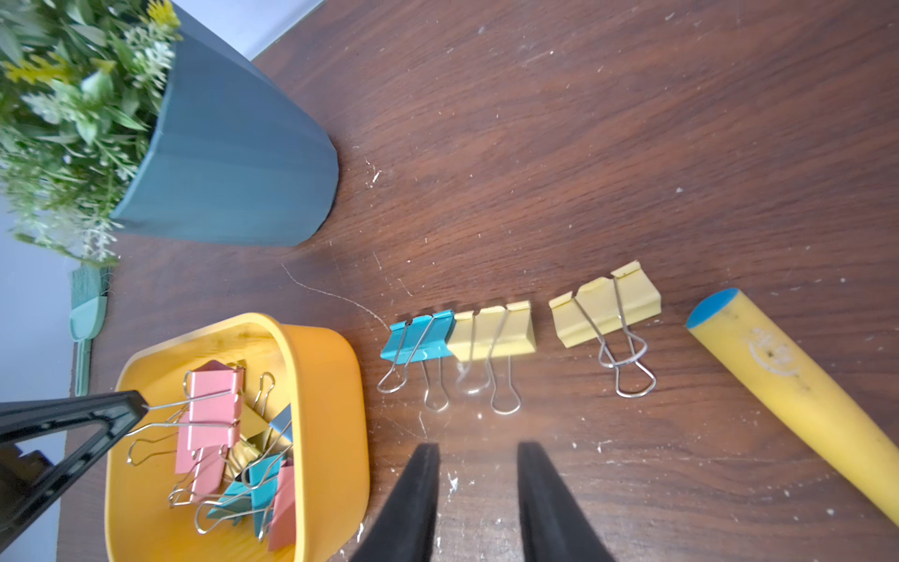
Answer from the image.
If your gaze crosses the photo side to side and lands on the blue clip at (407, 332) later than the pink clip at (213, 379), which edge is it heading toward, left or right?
right

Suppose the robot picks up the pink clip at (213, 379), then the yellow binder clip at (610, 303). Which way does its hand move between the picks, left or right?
right

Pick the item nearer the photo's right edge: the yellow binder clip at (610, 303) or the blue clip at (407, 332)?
the yellow binder clip

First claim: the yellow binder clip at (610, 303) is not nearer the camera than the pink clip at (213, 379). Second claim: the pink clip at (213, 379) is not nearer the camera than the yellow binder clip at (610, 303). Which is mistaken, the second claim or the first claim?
the first claim

